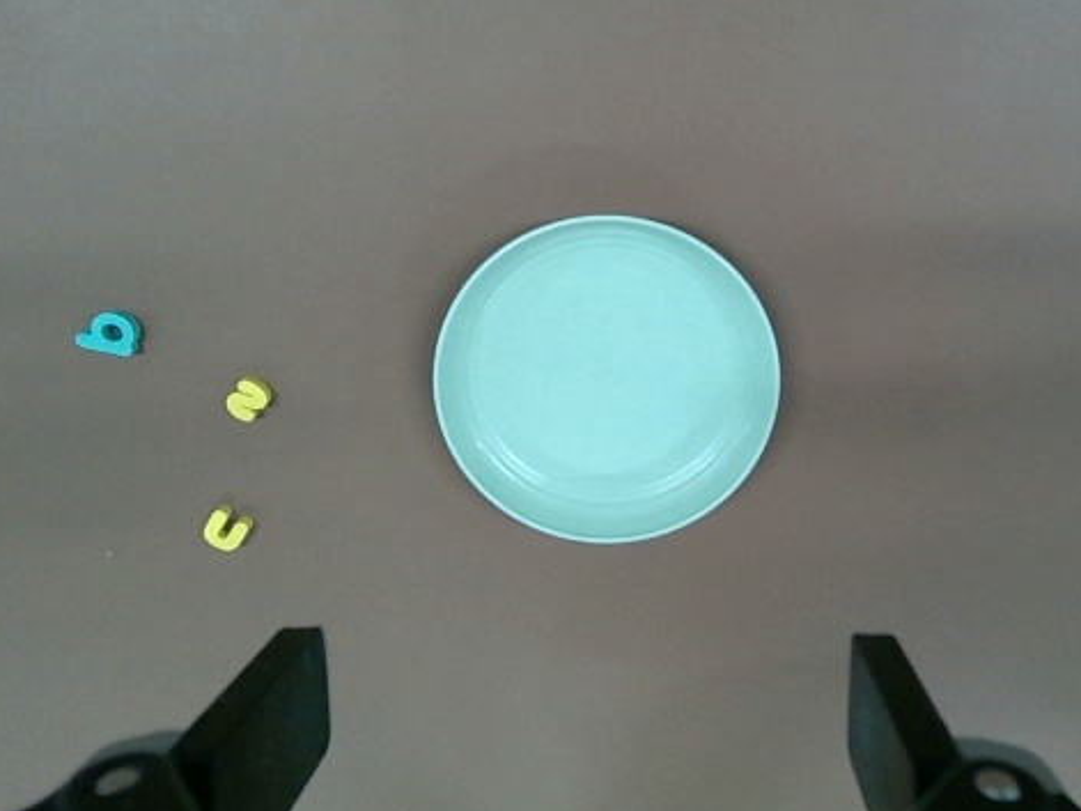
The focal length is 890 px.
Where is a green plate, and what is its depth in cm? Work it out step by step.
Pixel: (607, 377)
Edges: (432, 380), (781, 380)
Apparent size = 781 - 432 = 349 px
Actual size ≈ 20.0 cm
Distance = focal length * actual size / apparent size = 890 * 20.0 / 349 = 51.0 cm
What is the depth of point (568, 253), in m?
0.506
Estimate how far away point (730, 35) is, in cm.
48.2
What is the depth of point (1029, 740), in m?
0.613
